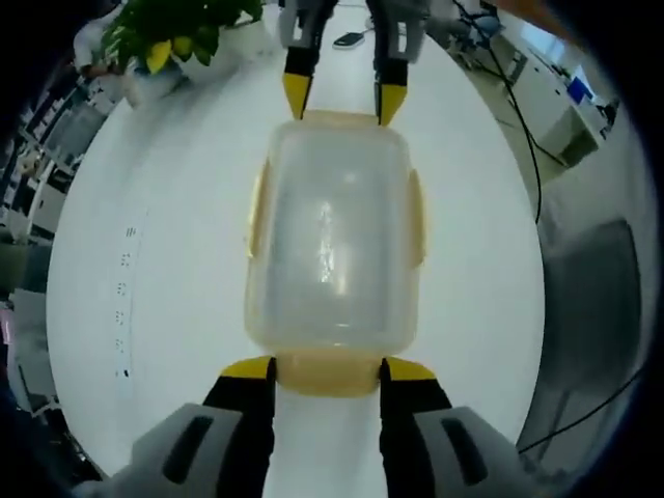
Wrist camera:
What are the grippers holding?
A translucent plastic container
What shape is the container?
It is a rectangle with rounded corners.
distance camera the spot at pixel 208,274
Measure in meters. Round it.
About 0.21 meters.
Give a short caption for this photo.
Grippers at a plastic container over a white table
How far away from the viewer does the spot at pixel 197,306 sit, in meters? Round it.
Estimated at 0.20 meters.
distance from camera to the spot at pixel 186,158, in meters? Round it.
I'd estimate 0.25 meters.
Let me know the depth of the white table located at 156,259. Measure in meters. Round it.
Somewhere near 0.21 meters.
